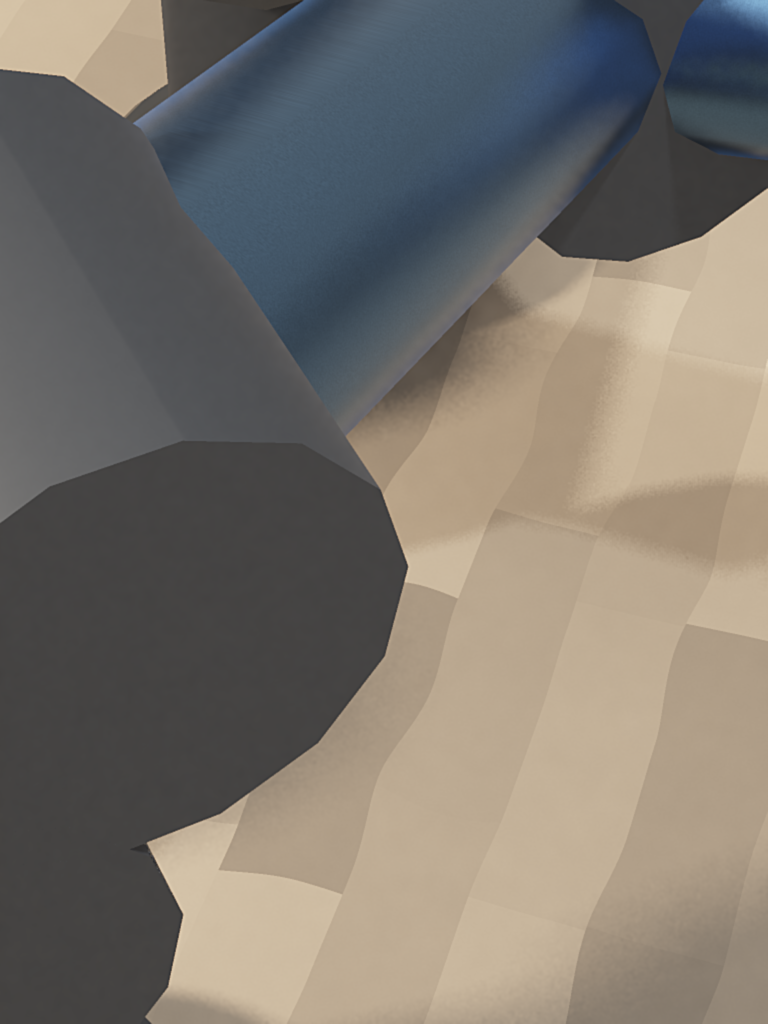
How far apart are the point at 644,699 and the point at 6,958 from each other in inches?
12.95

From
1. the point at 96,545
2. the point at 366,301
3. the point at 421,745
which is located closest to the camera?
the point at 96,545

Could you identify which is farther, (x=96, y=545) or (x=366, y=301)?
(x=366, y=301)

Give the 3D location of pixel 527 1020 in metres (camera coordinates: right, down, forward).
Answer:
(0.039, 0.137, 0.707)

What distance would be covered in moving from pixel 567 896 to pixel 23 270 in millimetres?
343

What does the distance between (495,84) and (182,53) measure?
0.912 feet

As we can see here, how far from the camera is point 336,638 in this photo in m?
0.47

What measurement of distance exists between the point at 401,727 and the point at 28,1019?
0.921 feet

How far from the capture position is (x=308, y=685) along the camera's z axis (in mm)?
476

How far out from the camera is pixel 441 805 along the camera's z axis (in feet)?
2.48

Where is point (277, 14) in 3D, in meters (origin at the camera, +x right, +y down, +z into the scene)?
(-0.033, -0.153, 0.807)

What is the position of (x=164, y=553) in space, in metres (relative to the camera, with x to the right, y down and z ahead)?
(-0.036, 0.007, 0.435)

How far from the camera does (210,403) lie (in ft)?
1.41

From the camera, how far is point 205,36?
2.703 feet

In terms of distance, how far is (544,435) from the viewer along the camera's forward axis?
861 mm

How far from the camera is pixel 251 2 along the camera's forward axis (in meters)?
0.78

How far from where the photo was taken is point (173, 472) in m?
0.42

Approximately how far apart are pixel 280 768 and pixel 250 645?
38mm

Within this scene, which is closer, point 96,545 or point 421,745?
point 96,545

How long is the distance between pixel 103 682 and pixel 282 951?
289 millimetres

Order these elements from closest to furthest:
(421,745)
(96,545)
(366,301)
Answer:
(96,545)
(366,301)
(421,745)

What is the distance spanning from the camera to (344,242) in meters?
0.52
